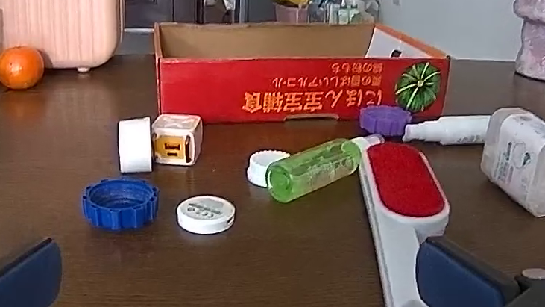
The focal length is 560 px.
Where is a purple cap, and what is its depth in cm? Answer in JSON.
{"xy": [382, 119], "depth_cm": 54.6}
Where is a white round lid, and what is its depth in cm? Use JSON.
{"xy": [206, 214], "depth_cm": 38.4}
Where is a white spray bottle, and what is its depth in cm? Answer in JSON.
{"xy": [445, 130], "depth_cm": 52.6}
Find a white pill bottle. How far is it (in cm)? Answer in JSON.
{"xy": [531, 160], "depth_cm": 38.7}
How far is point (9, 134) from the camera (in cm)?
53.9
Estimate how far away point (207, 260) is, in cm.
34.4
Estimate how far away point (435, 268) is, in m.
0.124
